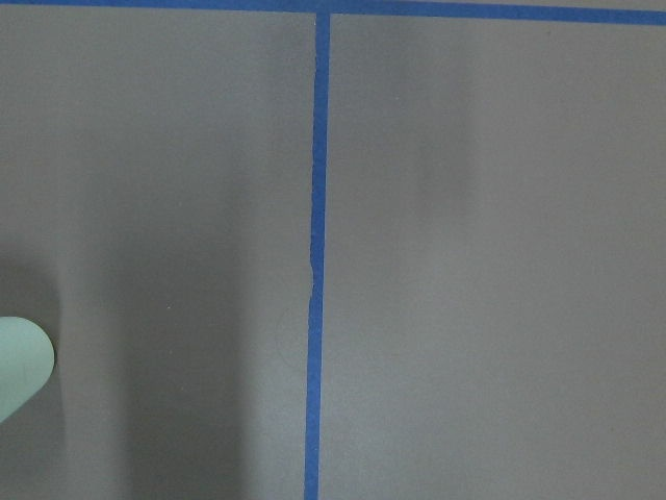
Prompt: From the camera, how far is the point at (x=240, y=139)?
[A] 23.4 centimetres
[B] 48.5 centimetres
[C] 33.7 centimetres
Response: C

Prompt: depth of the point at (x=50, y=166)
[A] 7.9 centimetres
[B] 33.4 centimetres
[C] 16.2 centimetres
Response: B

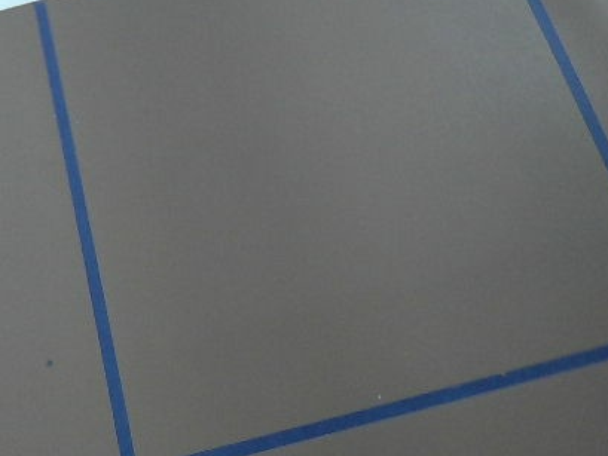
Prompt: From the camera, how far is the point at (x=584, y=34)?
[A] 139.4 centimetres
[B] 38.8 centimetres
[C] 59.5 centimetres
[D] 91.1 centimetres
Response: C

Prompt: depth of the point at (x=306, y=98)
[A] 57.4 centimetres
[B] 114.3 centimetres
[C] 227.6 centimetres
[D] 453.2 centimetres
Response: A

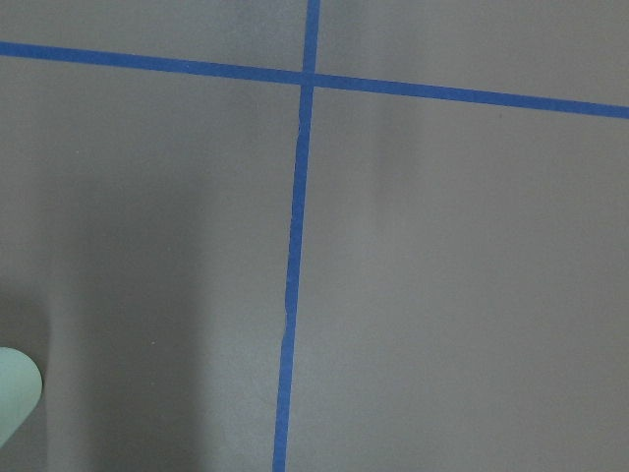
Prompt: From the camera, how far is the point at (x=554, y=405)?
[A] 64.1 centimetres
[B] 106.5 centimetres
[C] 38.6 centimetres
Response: C

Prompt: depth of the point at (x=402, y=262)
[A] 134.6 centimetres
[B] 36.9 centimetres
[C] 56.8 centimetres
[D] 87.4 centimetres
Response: B

